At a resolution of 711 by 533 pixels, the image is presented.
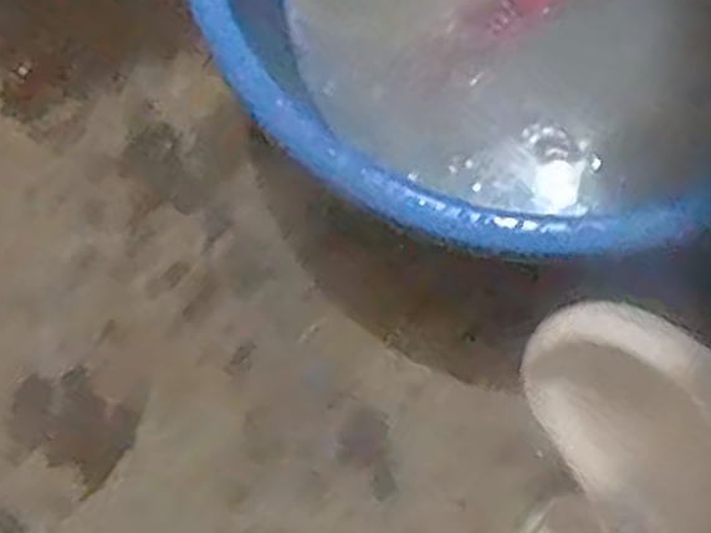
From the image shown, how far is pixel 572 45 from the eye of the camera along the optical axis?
54.8 centimetres

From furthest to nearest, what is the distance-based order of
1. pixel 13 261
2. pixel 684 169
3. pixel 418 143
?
pixel 13 261 > pixel 418 143 > pixel 684 169

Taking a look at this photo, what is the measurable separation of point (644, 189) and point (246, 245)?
0.231 metres

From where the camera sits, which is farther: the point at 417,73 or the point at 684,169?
the point at 417,73

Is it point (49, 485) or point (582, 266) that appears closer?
point (582, 266)

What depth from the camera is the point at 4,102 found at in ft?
2.116

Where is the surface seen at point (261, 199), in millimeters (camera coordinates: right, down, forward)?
(-53, -38, 593)

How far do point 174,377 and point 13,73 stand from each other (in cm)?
22.1

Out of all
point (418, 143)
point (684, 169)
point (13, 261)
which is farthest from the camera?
point (13, 261)

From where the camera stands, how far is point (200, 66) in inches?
24.56

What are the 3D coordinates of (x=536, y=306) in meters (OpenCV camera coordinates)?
(0.098, 0.022, 0.523)

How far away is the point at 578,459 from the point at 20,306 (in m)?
0.357

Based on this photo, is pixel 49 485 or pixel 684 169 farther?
pixel 49 485

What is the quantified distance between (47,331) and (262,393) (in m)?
0.134

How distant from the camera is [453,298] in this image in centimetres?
54.2

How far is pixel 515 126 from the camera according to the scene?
54.4cm

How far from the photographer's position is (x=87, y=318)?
0.599 metres

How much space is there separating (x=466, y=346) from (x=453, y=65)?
0.159 meters

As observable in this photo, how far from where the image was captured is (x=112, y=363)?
58.6 cm

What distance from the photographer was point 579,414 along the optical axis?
0.407 meters

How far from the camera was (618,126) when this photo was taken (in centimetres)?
52.2

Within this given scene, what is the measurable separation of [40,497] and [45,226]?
16.0cm

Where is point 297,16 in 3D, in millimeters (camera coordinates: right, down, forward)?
(-30, -138, 571)
